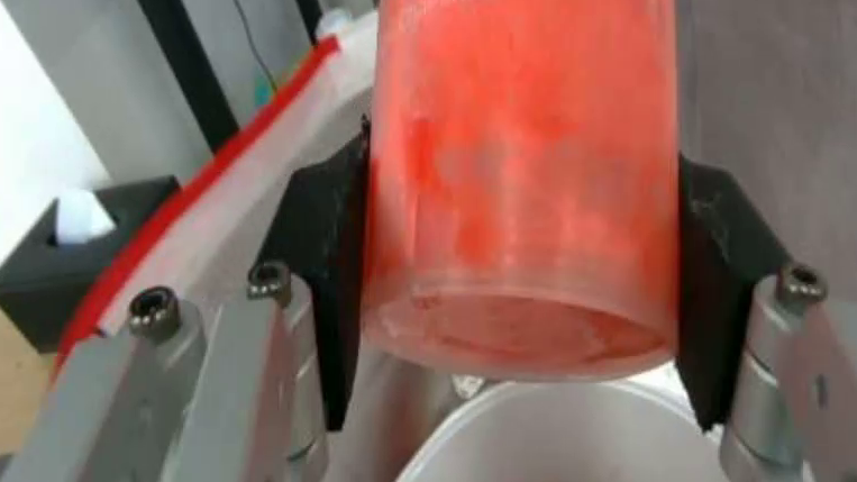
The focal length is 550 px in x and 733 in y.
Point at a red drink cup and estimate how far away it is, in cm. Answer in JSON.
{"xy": [526, 101], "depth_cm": 9.0}
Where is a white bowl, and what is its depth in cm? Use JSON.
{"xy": [554, 460], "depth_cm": 36.0}
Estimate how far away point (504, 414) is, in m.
0.358
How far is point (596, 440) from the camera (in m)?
0.350
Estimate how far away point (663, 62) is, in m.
0.101
